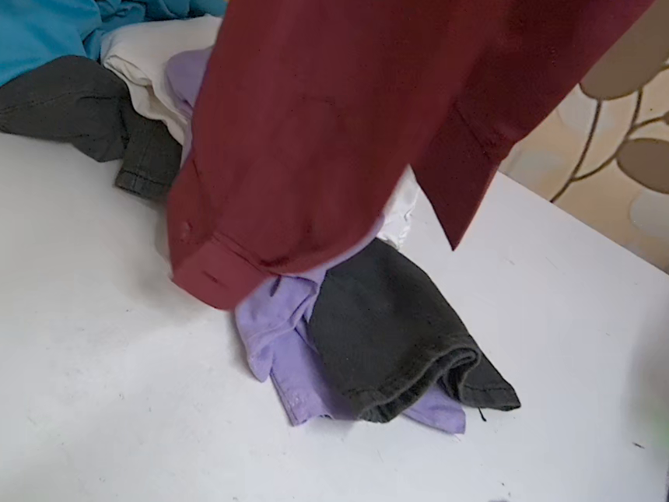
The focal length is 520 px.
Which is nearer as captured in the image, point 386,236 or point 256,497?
point 256,497

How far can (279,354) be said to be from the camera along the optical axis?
1.314ft

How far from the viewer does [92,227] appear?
1.397ft

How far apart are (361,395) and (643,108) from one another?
0.53 meters

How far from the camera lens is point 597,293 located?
0.62 metres

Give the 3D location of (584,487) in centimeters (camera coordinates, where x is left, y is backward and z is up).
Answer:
(-17.4, -43.5, -16.1)

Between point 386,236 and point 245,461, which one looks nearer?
point 245,461

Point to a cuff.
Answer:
(220,264)

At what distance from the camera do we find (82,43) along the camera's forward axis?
466 millimetres

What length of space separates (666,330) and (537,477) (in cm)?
27.8

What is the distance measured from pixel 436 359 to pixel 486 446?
0.09 meters

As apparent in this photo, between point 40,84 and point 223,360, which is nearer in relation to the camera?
point 223,360

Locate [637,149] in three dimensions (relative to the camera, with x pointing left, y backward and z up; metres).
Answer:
(-0.354, -0.729, 0.118)

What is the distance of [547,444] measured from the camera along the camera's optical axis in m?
0.45

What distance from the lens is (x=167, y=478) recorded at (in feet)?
1.03

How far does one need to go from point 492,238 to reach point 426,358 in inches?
10.99

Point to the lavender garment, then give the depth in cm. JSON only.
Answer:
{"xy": [272, 328], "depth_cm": 39.5}

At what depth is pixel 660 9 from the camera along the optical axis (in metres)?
0.67

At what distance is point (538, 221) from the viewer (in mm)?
694
